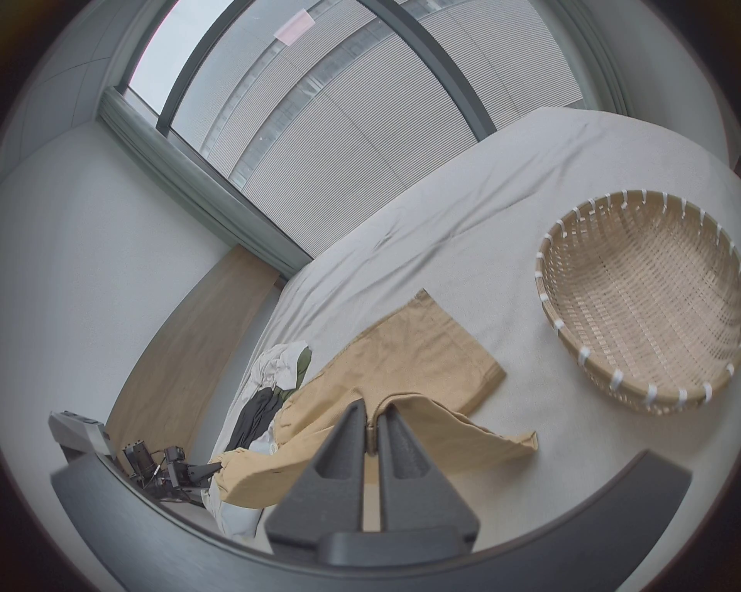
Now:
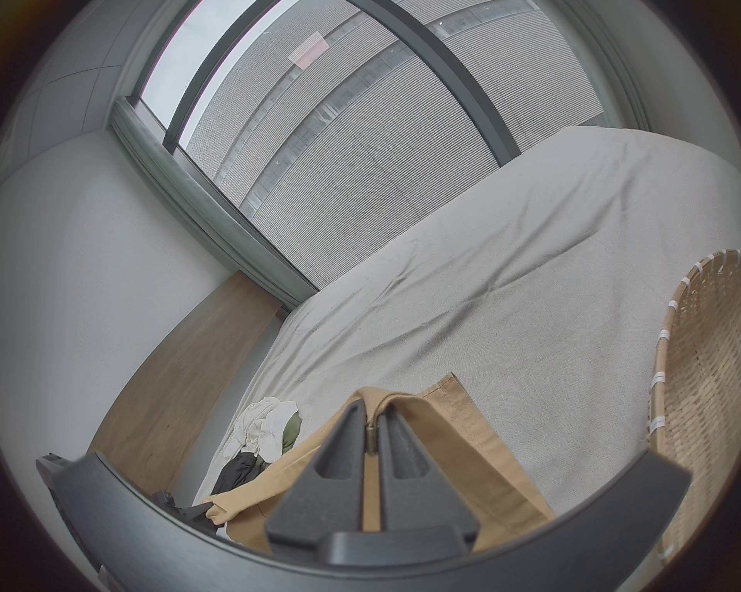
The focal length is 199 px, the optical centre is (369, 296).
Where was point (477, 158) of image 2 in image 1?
[456, 133]
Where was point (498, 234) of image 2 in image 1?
[464, 197]
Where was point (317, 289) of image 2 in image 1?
[312, 257]
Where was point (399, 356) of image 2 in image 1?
[387, 287]
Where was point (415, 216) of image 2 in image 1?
[400, 186]
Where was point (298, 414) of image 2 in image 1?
[308, 348]
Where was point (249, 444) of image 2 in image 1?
[266, 382]
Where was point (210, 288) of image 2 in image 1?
[213, 262]
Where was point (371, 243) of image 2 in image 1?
[361, 212]
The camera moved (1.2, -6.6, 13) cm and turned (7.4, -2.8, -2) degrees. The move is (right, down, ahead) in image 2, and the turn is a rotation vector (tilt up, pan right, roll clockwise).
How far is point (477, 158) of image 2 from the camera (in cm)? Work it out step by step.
In image 1: (456, 133)
Lens distortion: too large to triangulate
Estimated depth ≈ 81.0 cm
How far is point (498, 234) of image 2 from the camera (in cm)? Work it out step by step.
In image 1: (464, 197)
Lens distortion: too large to triangulate
Estimated depth ≈ 39.9 cm
